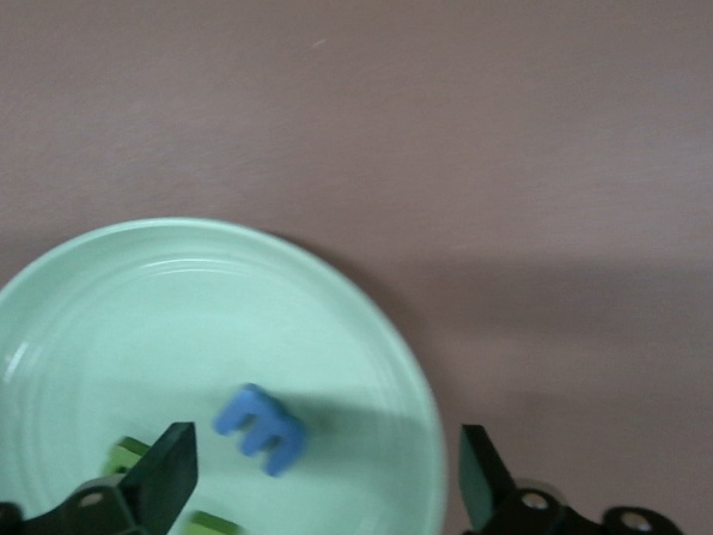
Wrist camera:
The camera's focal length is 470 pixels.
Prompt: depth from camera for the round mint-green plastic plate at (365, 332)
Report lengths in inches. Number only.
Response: 7.2

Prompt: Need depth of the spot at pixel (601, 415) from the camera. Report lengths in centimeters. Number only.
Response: 19.8

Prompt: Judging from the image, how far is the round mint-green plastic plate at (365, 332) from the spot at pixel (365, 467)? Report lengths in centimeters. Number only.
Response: 6.3

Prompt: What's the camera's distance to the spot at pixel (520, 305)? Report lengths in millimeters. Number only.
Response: 195

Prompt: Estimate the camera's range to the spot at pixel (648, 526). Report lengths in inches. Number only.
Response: 3.7

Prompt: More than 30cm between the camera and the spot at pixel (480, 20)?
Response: no

